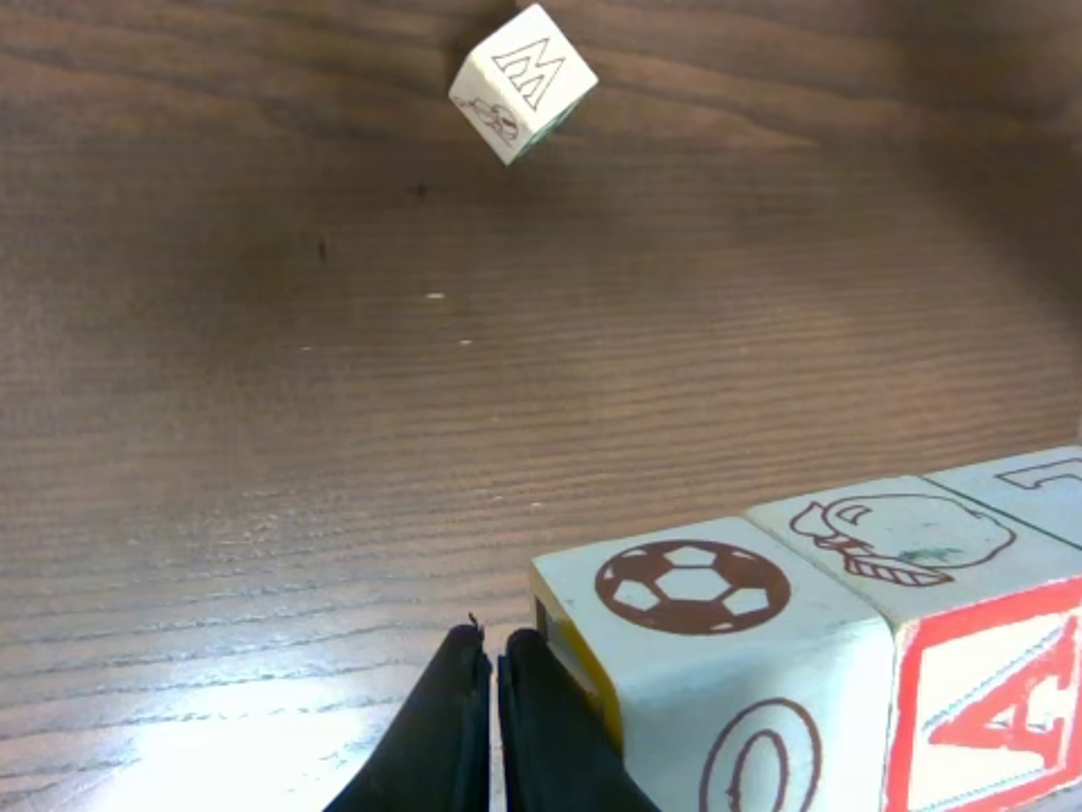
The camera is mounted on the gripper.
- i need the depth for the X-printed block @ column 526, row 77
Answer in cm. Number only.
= 21.8
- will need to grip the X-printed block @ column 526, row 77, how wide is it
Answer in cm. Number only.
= 3.9
